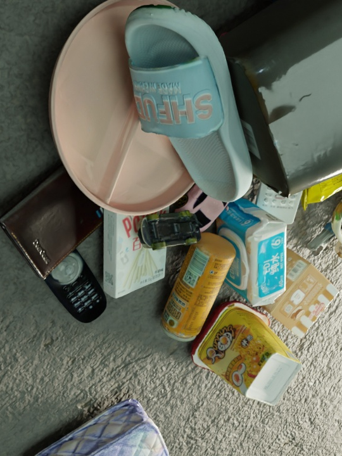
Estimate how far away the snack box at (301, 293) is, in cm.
86.7
